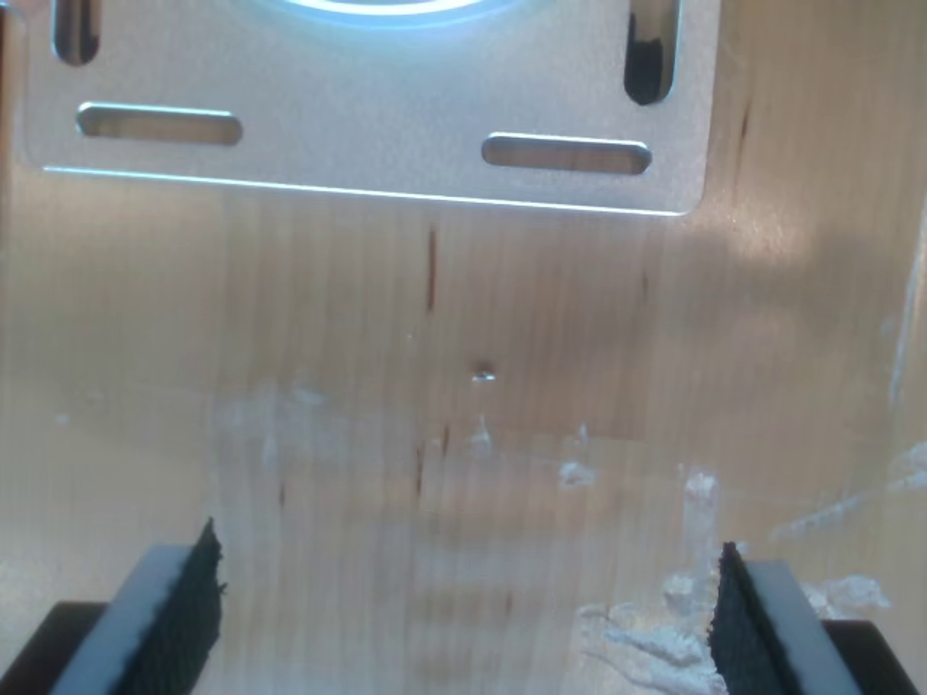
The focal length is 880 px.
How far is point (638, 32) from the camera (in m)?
0.17
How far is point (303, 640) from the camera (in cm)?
18.2
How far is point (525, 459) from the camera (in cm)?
17.7
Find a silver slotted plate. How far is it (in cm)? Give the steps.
Position in the image: (364, 145)
Opposite edges: (23, 107), (710, 107)
Span in the image = 710 - 23 = 687 px
Actual span ≈ 12.9 cm
Depth = focal length * actual span / span in the image = 880 * 12.9 / 687 = 16.5 cm
